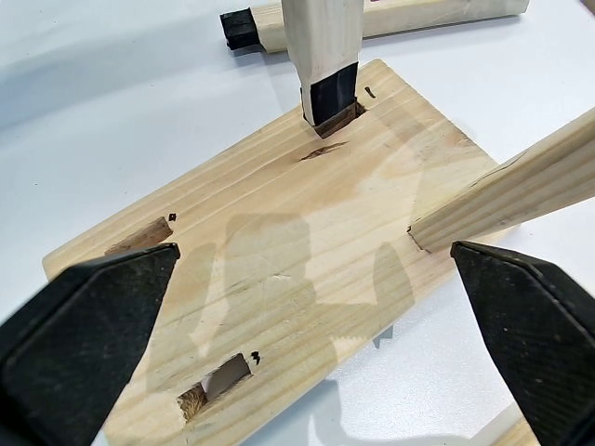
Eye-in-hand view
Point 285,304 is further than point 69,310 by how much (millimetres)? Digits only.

81

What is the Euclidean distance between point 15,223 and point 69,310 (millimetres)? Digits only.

212

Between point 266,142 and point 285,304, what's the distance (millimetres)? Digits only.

102

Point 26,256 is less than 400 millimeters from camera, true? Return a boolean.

true

